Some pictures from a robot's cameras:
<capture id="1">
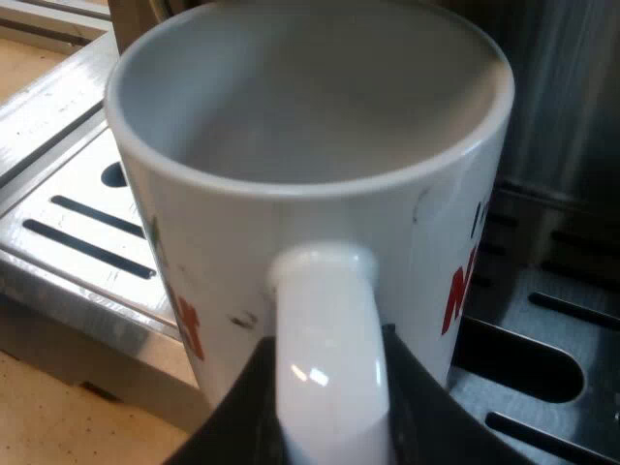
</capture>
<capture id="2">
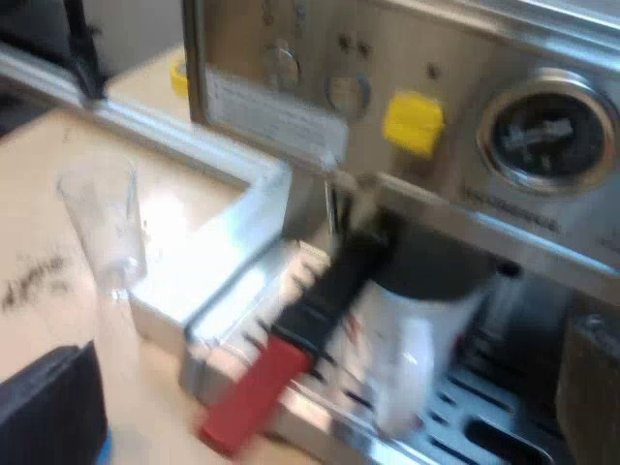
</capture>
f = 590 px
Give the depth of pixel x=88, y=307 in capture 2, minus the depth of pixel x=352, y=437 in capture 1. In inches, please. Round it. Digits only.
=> 16
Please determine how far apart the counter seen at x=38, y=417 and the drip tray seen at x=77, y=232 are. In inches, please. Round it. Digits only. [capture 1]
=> 3
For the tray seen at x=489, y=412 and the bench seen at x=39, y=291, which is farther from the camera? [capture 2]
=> bench
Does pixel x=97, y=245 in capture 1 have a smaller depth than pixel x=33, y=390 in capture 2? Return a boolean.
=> false
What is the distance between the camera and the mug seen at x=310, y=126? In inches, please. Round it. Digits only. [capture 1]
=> 7
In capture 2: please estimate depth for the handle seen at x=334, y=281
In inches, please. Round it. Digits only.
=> 14
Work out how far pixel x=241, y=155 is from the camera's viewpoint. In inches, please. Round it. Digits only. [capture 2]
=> 26
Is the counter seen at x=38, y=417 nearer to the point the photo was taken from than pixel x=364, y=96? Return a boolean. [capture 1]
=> false
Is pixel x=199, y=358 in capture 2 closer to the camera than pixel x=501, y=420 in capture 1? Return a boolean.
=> false
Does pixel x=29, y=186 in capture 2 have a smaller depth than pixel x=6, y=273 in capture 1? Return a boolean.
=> false
